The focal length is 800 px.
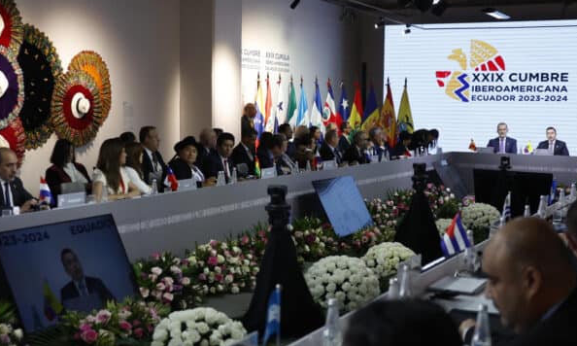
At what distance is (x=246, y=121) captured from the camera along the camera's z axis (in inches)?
432

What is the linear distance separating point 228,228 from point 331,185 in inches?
49.8

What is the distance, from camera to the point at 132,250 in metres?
4.62

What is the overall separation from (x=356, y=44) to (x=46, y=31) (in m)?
8.02

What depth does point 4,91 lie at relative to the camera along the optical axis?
797 centimetres

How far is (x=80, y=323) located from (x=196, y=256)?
1.30 metres

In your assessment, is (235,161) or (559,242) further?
(235,161)

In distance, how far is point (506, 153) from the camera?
11.6 m

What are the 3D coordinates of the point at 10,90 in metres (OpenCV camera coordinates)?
(-2.82, -0.83, 8.04)

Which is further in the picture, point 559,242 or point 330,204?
point 330,204

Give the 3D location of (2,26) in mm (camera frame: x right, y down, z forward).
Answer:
(-2865, -1464, 7957)

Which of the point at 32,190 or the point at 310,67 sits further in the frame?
the point at 310,67

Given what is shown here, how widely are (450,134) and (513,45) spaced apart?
1.86 m

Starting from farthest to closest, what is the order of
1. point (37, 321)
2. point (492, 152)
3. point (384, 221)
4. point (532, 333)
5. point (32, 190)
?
point (492, 152) > point (32, 190) > point (384, 221) > point (37, 321) > point (532, 333)

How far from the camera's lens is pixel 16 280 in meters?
3.69

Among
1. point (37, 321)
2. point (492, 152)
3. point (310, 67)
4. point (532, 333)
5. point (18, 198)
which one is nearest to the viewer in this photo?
point (532, 333)

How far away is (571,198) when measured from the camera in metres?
6.94

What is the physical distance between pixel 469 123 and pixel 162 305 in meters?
10.8

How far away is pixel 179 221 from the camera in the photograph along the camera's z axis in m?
5.02

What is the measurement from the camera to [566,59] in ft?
43.9

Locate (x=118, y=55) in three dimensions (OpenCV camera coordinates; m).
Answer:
(-2.07, -1.43, 9.73)

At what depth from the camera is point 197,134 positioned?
35.7 ft

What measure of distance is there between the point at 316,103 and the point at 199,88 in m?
3.36
